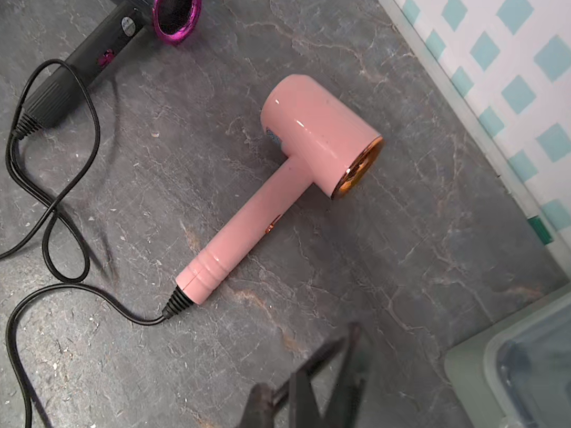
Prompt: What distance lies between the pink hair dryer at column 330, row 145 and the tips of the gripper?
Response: Around 26.0 centimetres to the pink hair dryer.

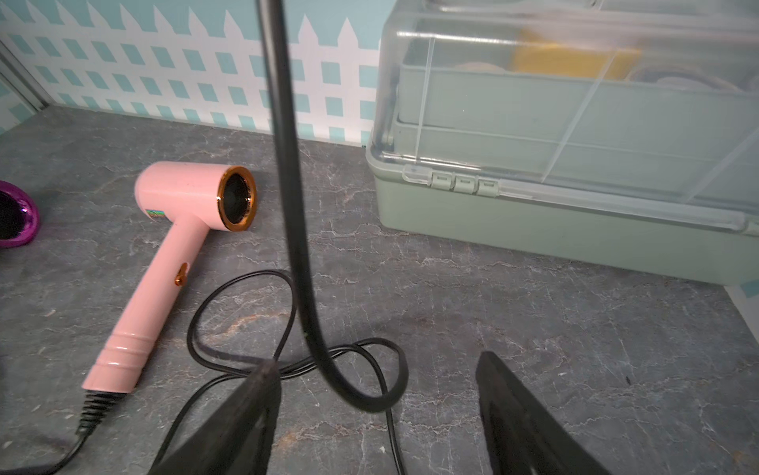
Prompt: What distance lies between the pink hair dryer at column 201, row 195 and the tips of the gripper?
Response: Around 28.9 centimetres to the pink hair dryer at column 201, row 195.

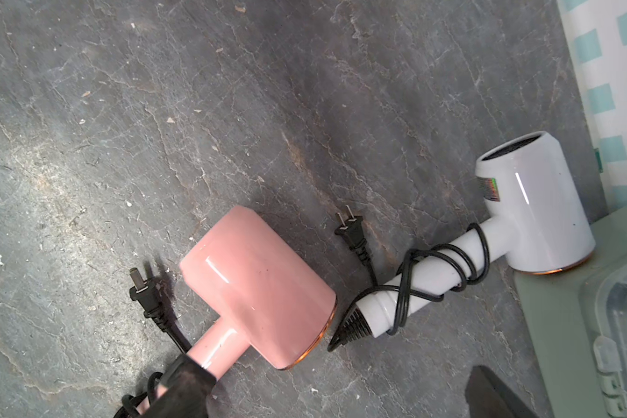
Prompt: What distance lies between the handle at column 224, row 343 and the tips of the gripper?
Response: Around 18.0 centimetres to the handle at column 224, row 343.

